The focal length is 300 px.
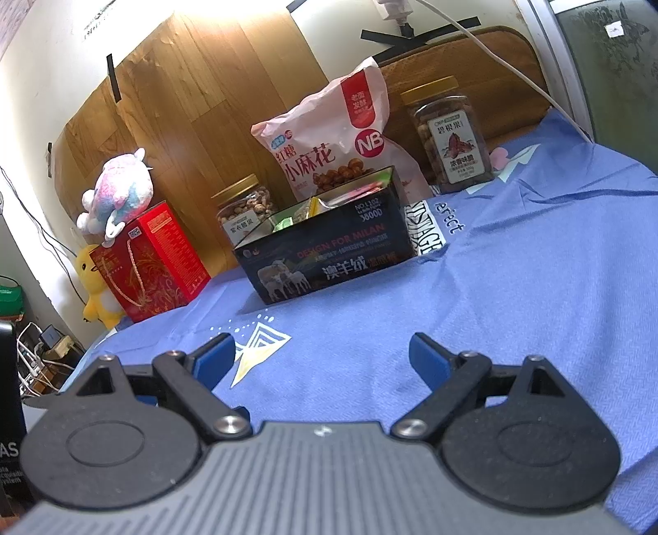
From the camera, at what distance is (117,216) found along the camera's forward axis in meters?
0.469

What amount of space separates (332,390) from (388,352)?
50 millimetres

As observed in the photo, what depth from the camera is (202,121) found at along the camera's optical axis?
504 mm

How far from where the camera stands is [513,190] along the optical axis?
289mm

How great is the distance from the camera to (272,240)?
1.109 feet

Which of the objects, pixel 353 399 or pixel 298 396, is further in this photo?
pixel 298 396

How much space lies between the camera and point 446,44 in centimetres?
38.2

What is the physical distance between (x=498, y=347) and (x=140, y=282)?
570 mm

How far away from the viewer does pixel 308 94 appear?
473 millimetres

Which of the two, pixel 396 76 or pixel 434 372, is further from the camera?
pixel 396 76

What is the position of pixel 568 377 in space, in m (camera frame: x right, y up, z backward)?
(0.138, -0.064, -0.119)

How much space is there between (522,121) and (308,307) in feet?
1.627

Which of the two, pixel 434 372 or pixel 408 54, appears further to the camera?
pixel 408 54

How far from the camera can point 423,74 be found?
41.2 centimetres

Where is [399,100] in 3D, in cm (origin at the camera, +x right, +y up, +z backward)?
(12.7, 26.1, -42.9)

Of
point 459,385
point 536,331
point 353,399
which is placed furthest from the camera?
point 353,399

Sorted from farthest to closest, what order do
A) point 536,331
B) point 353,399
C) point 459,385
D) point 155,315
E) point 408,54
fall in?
point 155,315, point 408,54, point 353,399, point 536,331, point 459,385

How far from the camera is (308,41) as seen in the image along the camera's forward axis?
42.8 centimetres

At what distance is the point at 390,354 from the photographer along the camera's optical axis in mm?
213

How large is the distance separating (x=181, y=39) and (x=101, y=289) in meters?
0.563

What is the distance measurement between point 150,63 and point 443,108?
1.804 feet

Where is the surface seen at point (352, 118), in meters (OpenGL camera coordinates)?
(0.048, 0.219, -0.425)

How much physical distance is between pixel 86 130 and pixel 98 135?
52 mm
